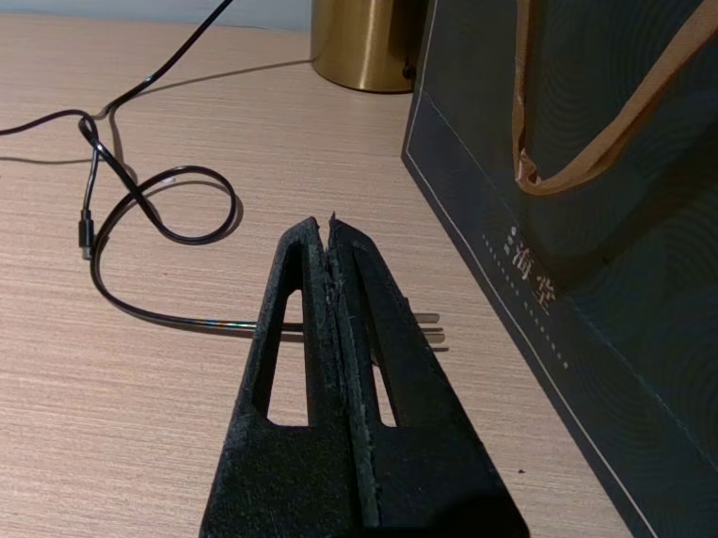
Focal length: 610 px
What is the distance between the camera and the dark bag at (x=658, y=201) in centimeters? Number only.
22.1

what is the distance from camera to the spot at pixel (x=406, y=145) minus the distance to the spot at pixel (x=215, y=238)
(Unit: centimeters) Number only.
6.5

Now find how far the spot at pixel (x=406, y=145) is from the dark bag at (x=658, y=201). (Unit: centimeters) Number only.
22.4

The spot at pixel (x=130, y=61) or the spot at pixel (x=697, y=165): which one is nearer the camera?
spot at pixel (x=697, y=165)

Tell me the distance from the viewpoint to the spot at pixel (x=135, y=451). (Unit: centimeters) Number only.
25.7

